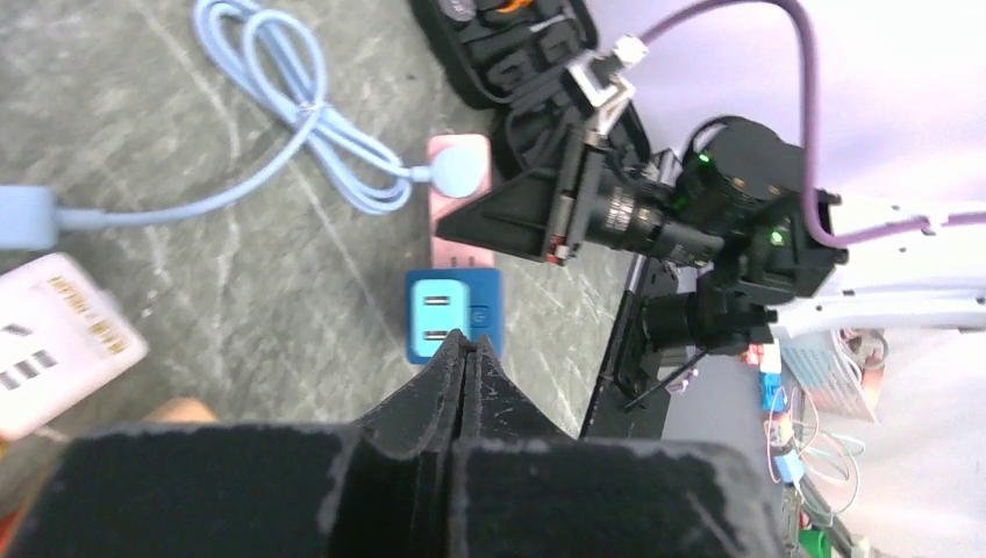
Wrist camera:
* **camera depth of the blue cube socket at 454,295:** 28cm
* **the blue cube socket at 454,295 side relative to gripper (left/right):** Left
